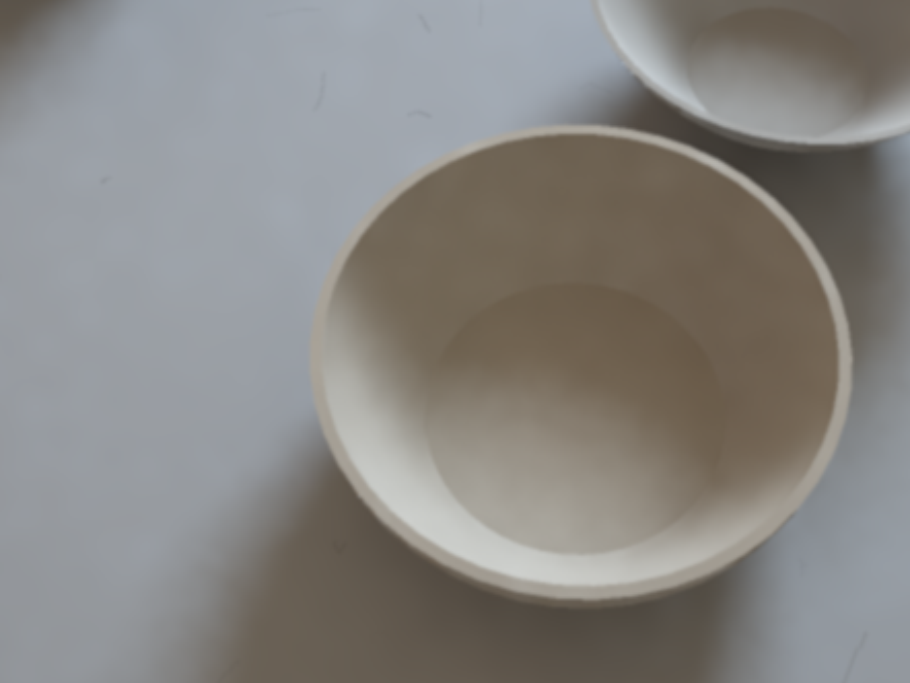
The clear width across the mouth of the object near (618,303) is 4.4 in.
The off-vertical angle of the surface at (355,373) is 27°.
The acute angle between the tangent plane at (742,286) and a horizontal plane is 57°.
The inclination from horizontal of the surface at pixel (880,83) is 48°.
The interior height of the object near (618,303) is 1.4 in.
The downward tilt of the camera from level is 60°.
